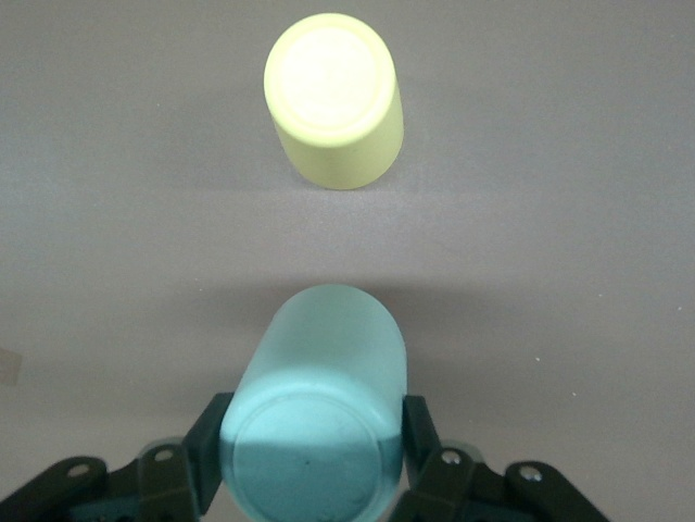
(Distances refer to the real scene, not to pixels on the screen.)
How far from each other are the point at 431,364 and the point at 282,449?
15.9 centimetres

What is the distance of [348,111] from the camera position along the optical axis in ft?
0.58

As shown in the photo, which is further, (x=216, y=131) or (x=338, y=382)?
(x=216, y=131)

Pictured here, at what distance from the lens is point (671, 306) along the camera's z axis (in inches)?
10.05

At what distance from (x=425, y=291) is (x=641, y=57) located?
190 millimetres

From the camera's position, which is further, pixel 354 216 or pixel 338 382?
pixel 354 216

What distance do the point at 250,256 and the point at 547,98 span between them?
20.6 centimetres

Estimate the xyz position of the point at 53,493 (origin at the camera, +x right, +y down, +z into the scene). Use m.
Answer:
(-0.069, 0.054, 0.098)

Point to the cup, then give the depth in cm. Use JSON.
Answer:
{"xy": [316, 436], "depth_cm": 12.1}

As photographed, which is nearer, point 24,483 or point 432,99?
point 432,99

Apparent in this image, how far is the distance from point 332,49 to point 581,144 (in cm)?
16.7

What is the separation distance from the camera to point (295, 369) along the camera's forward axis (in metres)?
0.12

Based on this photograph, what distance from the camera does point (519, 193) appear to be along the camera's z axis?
256 millimetres

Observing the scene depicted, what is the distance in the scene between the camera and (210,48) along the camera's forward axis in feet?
0.85

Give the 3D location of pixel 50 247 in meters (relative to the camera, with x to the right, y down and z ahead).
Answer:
(-0.196, -0.010, 0.272)

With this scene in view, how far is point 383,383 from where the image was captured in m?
0.14

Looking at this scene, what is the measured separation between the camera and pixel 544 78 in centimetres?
25.2

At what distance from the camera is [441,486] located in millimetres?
101
